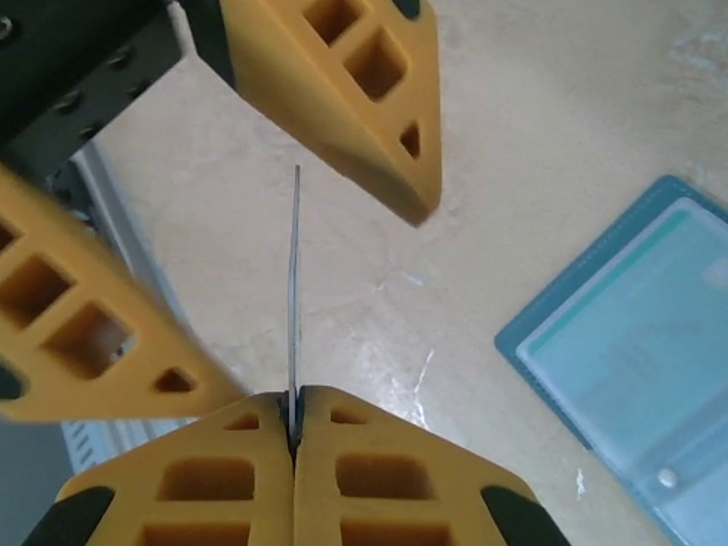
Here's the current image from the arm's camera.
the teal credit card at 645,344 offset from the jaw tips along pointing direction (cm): 11.3
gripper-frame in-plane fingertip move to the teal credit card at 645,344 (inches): right: 5.4, then down: 3.1
